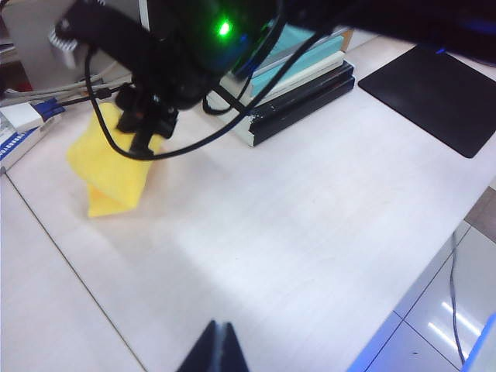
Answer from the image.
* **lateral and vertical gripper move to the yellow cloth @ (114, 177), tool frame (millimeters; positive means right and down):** [-166, 121]
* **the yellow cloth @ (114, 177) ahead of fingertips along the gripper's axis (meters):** 0.319
